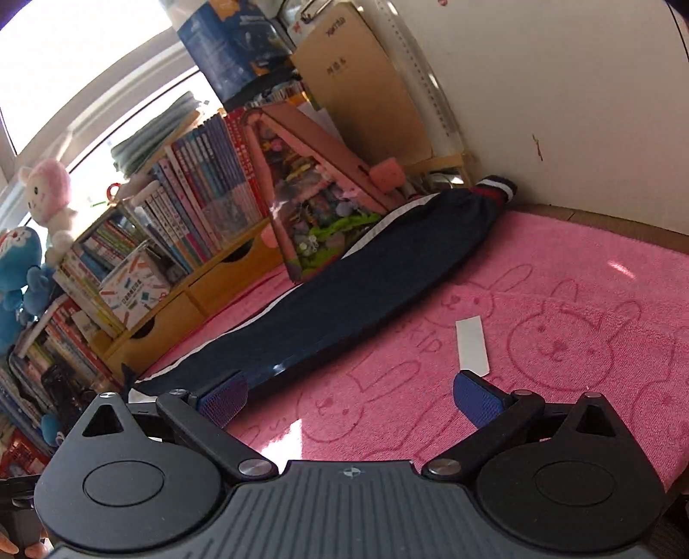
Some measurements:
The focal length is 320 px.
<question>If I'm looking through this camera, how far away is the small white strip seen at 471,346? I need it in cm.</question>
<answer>21.1 centimetres</answer>
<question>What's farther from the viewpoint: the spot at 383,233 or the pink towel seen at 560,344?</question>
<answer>The spot at 383,233</answer>
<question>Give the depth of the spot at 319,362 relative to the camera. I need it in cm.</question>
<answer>27.7 centimetres</answer>
